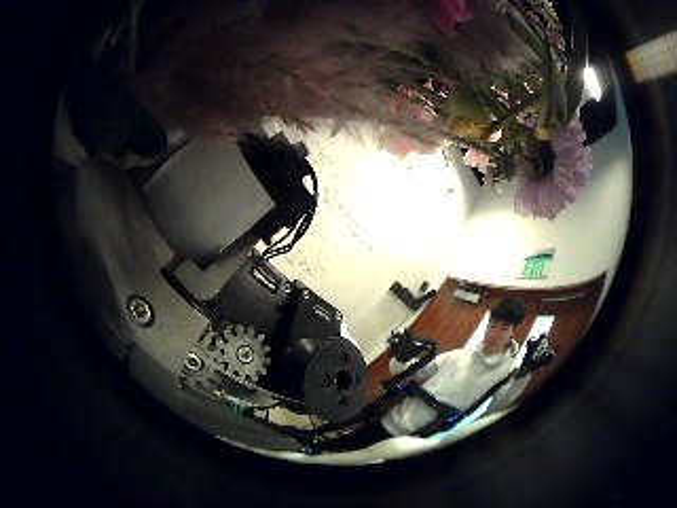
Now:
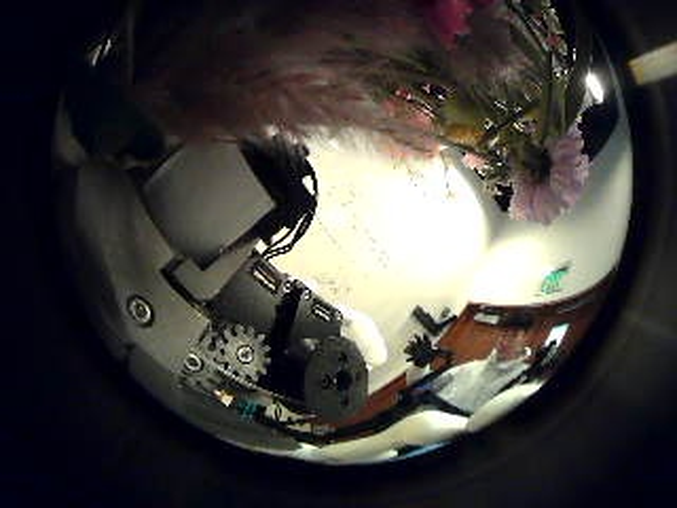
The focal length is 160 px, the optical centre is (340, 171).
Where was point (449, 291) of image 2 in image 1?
[428, 268]
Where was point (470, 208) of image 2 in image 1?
[450, 181]
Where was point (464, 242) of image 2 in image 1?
[443, 216]
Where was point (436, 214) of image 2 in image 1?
[415, 186]
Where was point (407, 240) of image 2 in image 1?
[383, 213]
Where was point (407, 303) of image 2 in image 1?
[385, 279]
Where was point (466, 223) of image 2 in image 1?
[445, 196]
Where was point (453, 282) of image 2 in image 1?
[432, 257]
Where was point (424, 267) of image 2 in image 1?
[401, 242]
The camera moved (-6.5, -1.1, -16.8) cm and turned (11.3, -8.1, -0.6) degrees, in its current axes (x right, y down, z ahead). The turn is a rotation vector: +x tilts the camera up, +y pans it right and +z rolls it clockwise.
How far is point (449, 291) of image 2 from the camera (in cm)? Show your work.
Same point in image 1: (428, 268)
Lens distortion: too large to triangulate
Depth by eye ≈ 114.0 cm
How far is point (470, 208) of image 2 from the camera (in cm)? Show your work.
Same point in image 1: (450, 181)
Lens distortion: too large to triangulate
Depth by eye ≈ 159.0 cm
